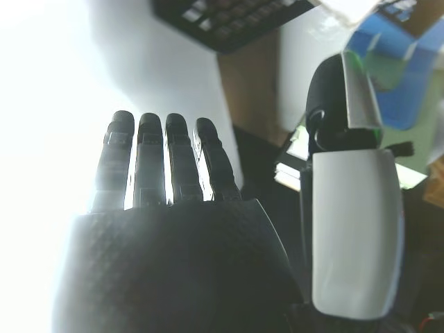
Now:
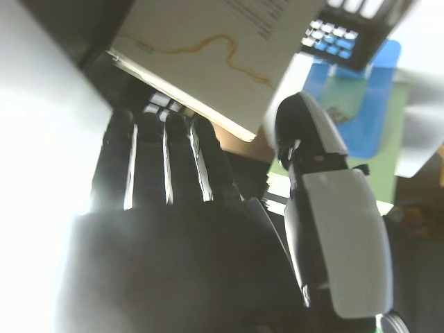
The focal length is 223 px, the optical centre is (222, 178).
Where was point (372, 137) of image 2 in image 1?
[411, 111]
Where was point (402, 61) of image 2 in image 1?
out of view
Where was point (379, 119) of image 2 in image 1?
[418, 96]
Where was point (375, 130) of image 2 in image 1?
[414, 106]
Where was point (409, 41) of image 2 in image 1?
out of view
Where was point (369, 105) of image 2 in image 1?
[408, 81]
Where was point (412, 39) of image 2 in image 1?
out of view
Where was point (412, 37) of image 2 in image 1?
out of view
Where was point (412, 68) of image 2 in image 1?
out of view
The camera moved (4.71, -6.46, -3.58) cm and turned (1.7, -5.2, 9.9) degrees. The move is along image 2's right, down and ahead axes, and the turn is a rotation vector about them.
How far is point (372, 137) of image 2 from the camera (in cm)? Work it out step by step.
In image 1: (411, 111)
Lens distortion: too large to triangulate
Depth by eye ≈ 28.3 cm
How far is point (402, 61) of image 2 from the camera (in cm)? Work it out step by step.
In image 1: out of view, so can't triangulate
Depth by eye ≈ 29.9 cm
